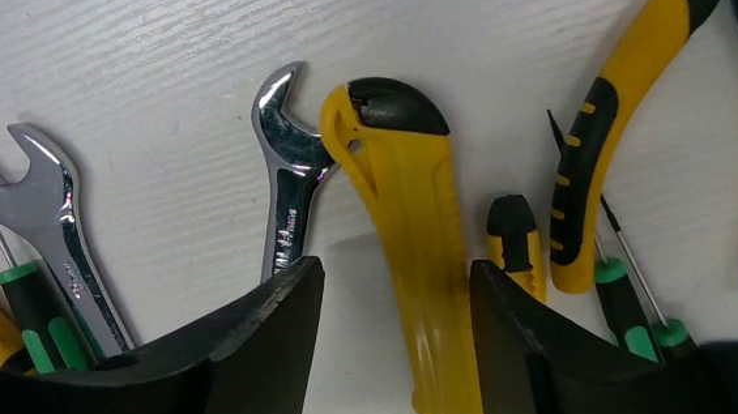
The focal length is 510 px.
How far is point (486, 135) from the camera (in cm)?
14.2
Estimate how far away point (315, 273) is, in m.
0.143
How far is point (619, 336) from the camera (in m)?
0.151
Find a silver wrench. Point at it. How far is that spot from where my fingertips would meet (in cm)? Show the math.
Where the fingertips would meet: pixel (394, 270), depth ≈ 14.9 cm
Silver wrench: pixel (297, 158), depth ≈ 14.4 cm
Forward = object depth − fingertip depth = 14.4 − 14.9 = -0.5 cm
Right of the fingertips ≈ -2.7 cm
Down from the fingertips ≈ -3.2 cm
Distance = √(forward² + right² + down²) = √((-0.5)² + (-2.7)² + (-3.2)²) = 4.2 cm
